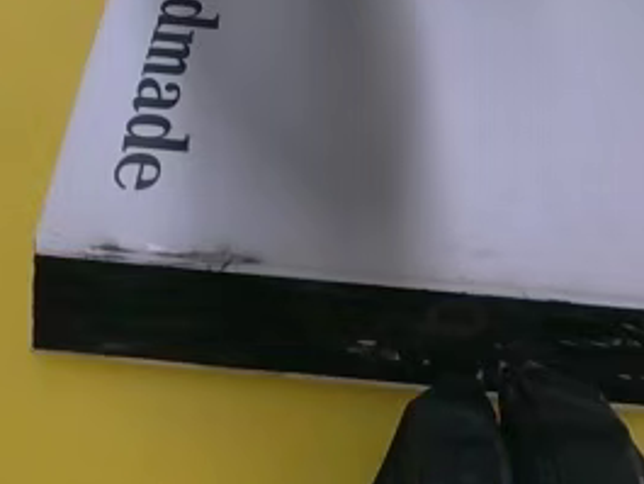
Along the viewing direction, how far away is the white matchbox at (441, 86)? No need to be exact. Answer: 0.12 m.
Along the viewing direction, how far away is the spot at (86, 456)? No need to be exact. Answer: 0.10 m.
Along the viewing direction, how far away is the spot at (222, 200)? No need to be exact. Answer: 0.11 m.
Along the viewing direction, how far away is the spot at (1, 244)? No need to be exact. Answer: 0.12 m.
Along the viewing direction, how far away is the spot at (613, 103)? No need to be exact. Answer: 0.12 m.
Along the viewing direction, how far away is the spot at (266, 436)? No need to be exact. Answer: 0.10 m.
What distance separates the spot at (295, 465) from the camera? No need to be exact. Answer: 0.10 m.
